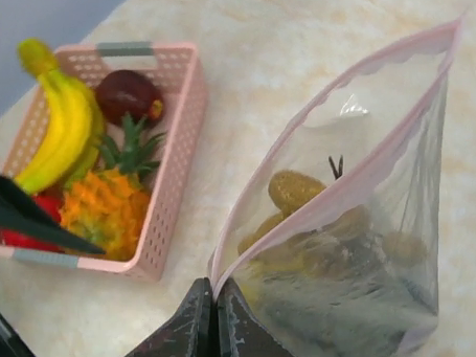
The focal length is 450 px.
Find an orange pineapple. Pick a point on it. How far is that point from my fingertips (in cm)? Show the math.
Where the fingertips would meet: pixel (216, 286), depth ≈ 14.9 cm
Orange pineapple: pixel (106, 197), depth ≈ 46.3 cm
Ahead = object depth - fingertip depth = 46.3 - 14.9 = 31.4 cm
Right of the fingertips ≈ -12.1 cm
Down from the fingertips ≈ -4.8 cm
Total distance = √(ahead² + right² + down²) = √(31.4² + (-12.1)² + (-4.8)²) = 34.0 cm
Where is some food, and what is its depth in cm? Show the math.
Pixel: (128, 94)
Edge pixels: (96, 98), (163, 98)
Apparent span = 163 - 96 = 67 px
True span ≈ 8.5 cm
Depth = focal length × true span / apparent span = 450 × 8.5 / 67 = 57.1 cm
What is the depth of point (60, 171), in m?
0.532
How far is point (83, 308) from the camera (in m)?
0.522
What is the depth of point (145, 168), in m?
0.523
